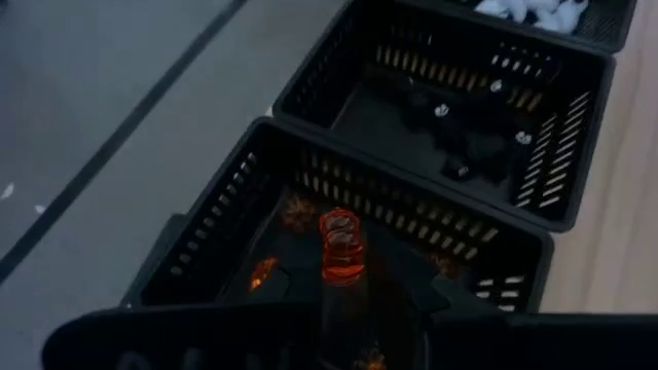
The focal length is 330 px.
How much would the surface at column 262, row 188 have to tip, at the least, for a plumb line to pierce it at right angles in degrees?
77
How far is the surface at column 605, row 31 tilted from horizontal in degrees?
43
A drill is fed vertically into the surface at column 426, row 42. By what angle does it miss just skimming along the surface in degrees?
7
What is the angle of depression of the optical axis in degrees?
66
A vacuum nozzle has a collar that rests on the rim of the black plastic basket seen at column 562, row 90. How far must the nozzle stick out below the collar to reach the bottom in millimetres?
49
